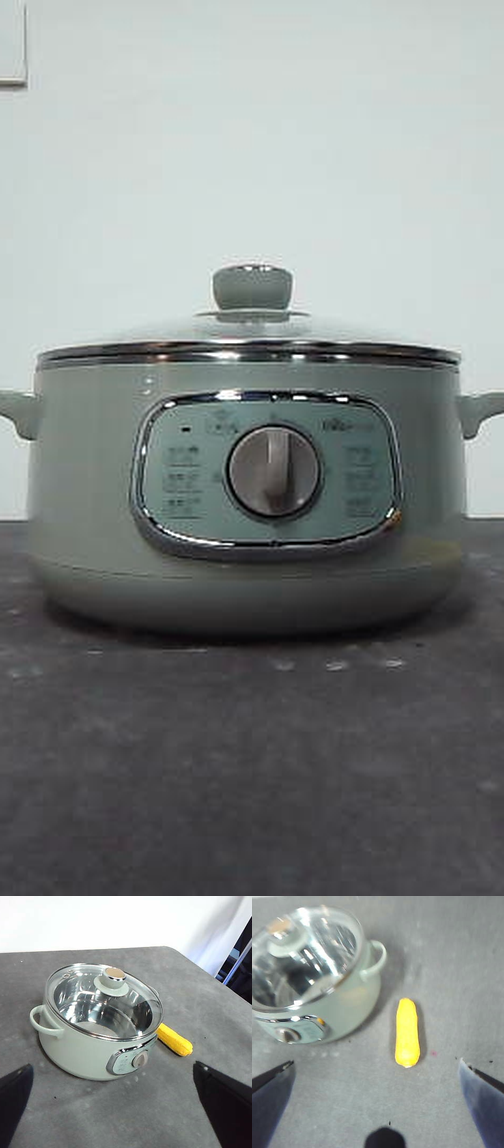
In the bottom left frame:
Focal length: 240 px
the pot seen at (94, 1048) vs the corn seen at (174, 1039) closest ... The pot
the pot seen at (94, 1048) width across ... 21.6 cm
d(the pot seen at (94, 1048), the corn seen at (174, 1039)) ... 26.8 cm
